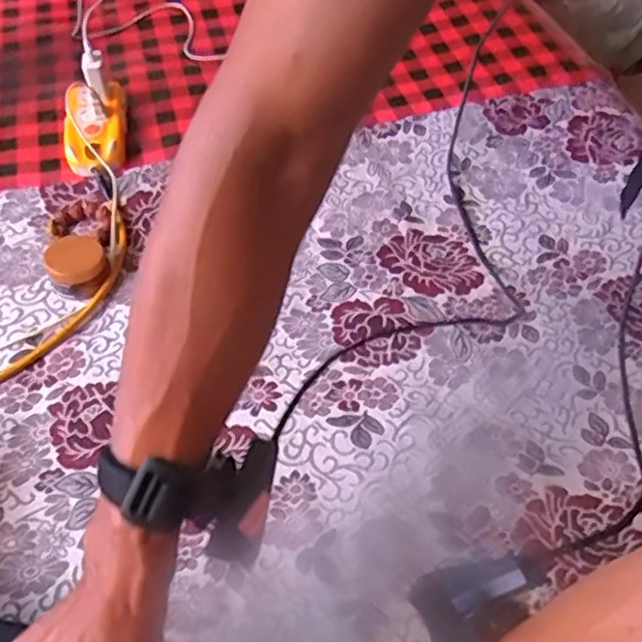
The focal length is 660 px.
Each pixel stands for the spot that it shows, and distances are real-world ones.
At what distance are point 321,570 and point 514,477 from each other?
0.184m

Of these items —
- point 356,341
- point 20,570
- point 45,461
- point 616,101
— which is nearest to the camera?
point 20,570

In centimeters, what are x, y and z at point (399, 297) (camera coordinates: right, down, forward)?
(8.1, -2.4, 68.5)

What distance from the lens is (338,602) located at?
51.2 cm

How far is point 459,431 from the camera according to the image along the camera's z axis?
0.594 m

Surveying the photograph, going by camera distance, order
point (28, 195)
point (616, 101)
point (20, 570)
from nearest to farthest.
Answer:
point (20, 570) → point (28, 195) → point (616, 101)

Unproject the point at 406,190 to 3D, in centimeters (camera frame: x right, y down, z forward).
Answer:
(10.1, -15.3, 78.3)

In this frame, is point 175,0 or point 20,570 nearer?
point 20,570

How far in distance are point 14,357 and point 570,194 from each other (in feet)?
2.053

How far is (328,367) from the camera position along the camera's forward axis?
63.6cm

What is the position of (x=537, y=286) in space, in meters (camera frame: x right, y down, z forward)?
(0.227, -0.036, 0.698)

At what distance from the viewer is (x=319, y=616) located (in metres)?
0.507

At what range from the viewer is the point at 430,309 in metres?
0.678

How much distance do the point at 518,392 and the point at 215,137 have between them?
0.424m

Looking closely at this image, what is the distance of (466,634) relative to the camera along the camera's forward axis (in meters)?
0.355

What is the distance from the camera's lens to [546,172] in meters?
0.795

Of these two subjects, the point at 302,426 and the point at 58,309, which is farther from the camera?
the point at 58,309

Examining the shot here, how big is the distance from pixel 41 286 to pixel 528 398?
50.5 cm

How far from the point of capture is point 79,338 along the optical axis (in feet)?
2.151

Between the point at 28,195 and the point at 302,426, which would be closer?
the point at 302,426

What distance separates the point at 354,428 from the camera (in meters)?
0.594

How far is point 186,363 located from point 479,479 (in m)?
0.336

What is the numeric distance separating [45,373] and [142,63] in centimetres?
50.1
